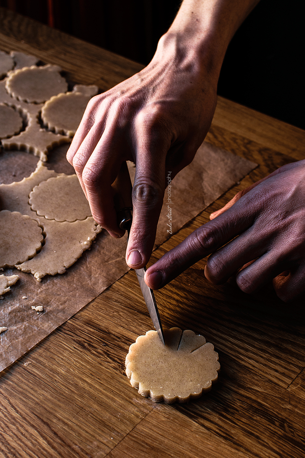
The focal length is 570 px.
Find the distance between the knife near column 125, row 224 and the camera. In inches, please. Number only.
16.8
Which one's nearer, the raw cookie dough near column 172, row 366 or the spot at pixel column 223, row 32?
raw cookie dough near column 172, row 366
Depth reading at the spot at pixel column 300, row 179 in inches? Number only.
16.5
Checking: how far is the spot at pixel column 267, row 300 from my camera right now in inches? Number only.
17.1
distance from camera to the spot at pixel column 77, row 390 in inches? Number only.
15.0
